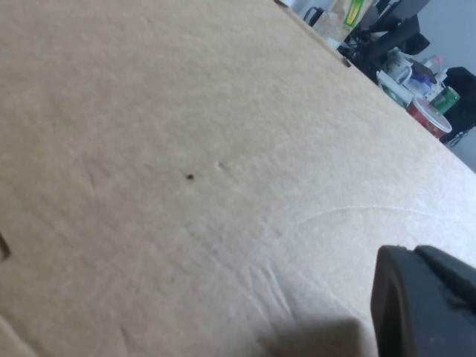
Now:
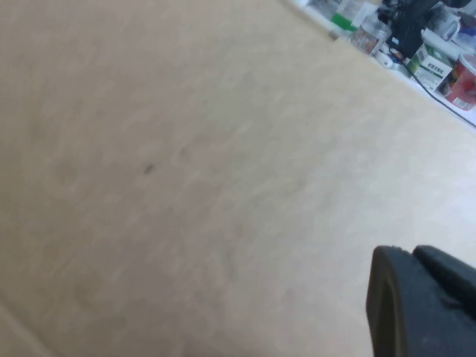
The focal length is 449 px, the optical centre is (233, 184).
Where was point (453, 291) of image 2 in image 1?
on the gripper
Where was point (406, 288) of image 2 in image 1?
on the gripper
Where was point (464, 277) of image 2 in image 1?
on the gripper
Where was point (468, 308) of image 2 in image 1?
on the gripper
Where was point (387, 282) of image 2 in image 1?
on the gripper
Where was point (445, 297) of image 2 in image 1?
on the gripper
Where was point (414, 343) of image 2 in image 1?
on the gripper
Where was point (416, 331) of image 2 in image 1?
on the gripper
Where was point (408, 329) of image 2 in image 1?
on the gripper
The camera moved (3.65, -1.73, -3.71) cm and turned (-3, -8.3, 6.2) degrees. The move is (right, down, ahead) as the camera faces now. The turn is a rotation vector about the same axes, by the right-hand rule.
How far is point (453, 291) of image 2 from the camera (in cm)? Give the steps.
Match in image 1: it moves with the camera, so can't triangulate
Estimated depth ~ 9.2 cm
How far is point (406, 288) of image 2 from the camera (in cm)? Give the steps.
Match in image 1: it moves with the camera, so can't triangulate
Estimated depth ~ 9.2 cm
